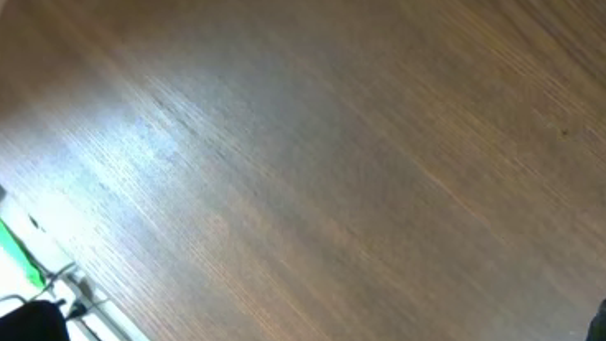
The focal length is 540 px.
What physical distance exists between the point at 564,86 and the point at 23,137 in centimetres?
44.5

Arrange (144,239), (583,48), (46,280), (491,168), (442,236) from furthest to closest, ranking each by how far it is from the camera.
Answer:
(46,280) > (144,239) > (442,236) > (491,168) > (583,48)

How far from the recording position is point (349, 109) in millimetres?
357

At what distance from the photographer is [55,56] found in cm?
45.2

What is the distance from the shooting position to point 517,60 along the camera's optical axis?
306mm

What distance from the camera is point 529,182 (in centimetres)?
32.1

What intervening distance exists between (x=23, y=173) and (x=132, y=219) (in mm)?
125

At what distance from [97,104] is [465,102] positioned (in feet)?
0.967

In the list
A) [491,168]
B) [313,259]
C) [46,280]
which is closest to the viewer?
[491,168]

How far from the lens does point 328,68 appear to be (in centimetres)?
35.6

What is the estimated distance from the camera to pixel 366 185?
366mm

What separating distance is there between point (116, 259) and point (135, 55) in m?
0.180

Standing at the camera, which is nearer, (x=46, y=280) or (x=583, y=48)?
(x=583, y=48)

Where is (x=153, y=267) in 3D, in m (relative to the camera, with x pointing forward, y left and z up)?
(0.464, 0.125, -0.081)

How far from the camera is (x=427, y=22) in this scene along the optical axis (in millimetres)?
322

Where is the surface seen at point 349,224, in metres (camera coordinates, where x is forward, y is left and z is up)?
(0.379, -0.034, -0.038)

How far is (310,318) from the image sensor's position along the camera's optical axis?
41.1 centimetres

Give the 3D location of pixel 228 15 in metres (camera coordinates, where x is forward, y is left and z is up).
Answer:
(0.377, 0.053, 0.110)

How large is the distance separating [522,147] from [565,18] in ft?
0.258

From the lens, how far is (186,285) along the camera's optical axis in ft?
1.489

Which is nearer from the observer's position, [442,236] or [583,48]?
[583,48]

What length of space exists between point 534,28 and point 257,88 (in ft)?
0.615

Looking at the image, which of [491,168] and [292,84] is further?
[292,84]
